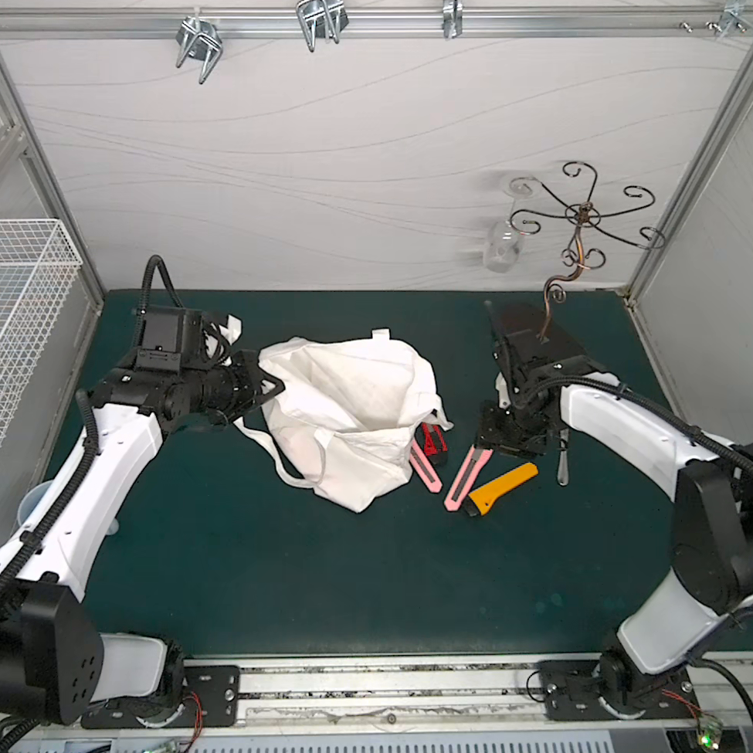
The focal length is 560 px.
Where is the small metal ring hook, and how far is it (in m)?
(452, 30), 0.800 m
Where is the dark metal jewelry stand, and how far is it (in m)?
(579, 211), 0.908 m
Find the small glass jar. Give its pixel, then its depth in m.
(507, 239), 1.006 m
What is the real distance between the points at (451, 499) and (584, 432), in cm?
34.1
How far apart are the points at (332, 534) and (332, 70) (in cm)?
74.3
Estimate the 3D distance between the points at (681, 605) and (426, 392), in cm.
40.2
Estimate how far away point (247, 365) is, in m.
0.715
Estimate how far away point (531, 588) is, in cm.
84.5
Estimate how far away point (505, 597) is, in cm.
83.1
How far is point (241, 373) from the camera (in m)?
0.713
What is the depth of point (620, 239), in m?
0.873
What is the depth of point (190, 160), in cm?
103.2
